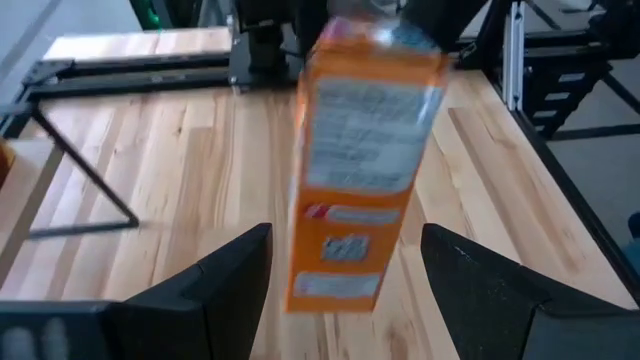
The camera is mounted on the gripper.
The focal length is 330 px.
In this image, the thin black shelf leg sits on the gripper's left.
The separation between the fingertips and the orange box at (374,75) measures two inches.
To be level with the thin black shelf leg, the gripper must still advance nine inches.
